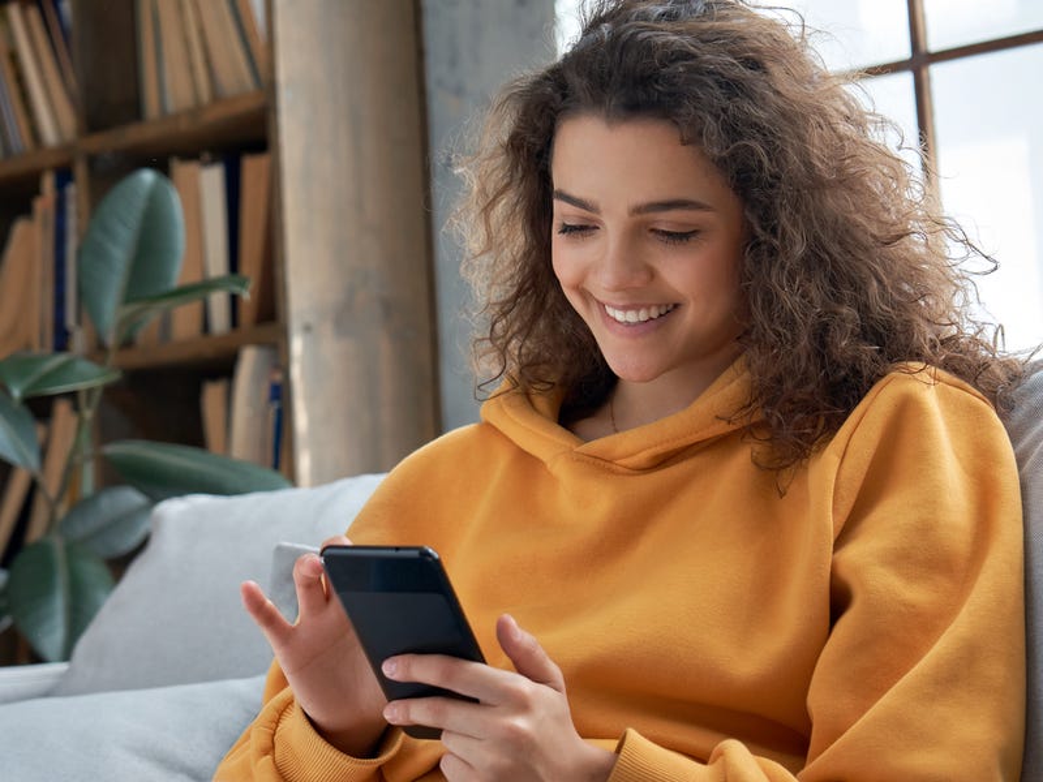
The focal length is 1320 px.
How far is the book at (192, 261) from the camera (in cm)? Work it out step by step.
Edges: (187, 160), (187, 338)
True size ≈ 34.9 cm
Size in pixels = 338 - 160 = 178 px
Distance from the camera = focal length × true size / size in pixels = 1320 × 34.9 / 178 = 258.8 cm
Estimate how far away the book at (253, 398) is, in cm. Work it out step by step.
Edges: (256, 345), (249, 462)
True size ≈ 21.9 cm
Size in pixels = √((256 - 249)² + (462 - 345)²) = 117 px
Distance from the camera = focal length × true size / size in pixels = 1320 × 21.9 / 117 = 247.1 cm
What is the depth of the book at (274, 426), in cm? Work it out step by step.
Edges: (277, 368), (273, 470)
True size ≈ 19.0 cm
Size in pixels = √((277 - 273)² + (470 - 368)²) = 102 px
Distance from the camera = focal length × true size / size in pixels = 1320 × 19.0 / 102 = 245.9 cm
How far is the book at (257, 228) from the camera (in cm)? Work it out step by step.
Edges: (256, 154), (254, 325)
True size ≈ 32.2 cm
Size in pixels = √((256 - 254)² + (325 - 154)²) = 171 px
Distance from the camera = focal length × true size / size in pixels = 1320 × 32.2 / 171 = 248.6 cm
